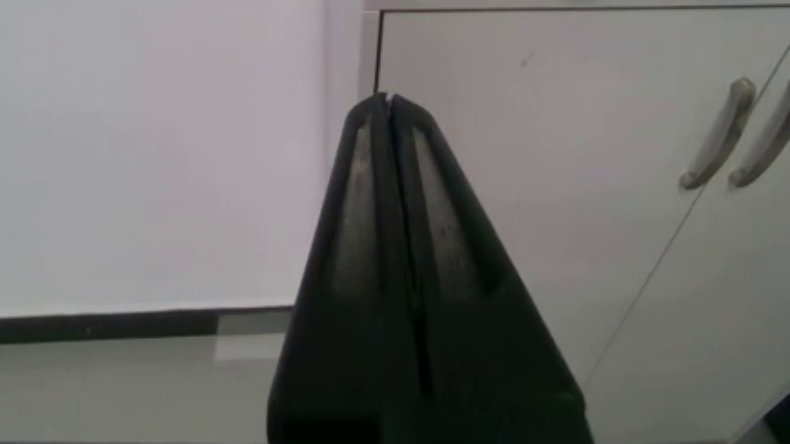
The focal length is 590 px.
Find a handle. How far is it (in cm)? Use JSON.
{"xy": [739, 102], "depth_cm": 40.9}
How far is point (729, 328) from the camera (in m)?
0.633
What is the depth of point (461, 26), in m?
0.353
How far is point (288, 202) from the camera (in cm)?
87.1
